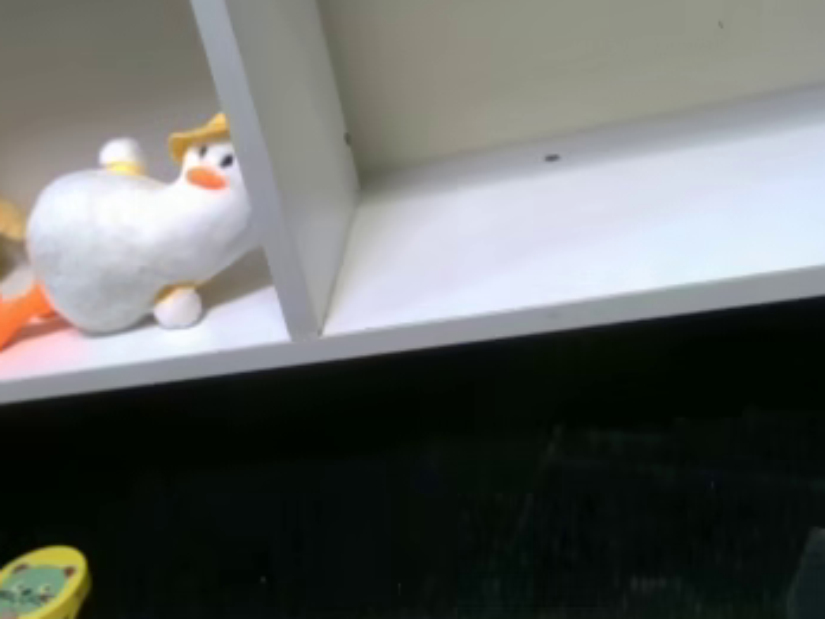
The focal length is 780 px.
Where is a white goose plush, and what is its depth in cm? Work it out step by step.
Location: (133, 238)
Edge pixels: (78, 173), (116, 330)
Apparent size = sqrt((116 - 78)**2 + (330 - 173)**2) = 162 px
Physical size ~ 7.5 cm
Distance from the camera = focal length * physical size / apparent size = 780 * 7.5 / 162 = 36.1 cm
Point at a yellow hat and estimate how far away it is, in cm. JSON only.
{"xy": [176, 143], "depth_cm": 35.9}
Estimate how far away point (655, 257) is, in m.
0.309
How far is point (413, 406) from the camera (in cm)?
41.0
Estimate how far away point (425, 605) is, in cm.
29.8
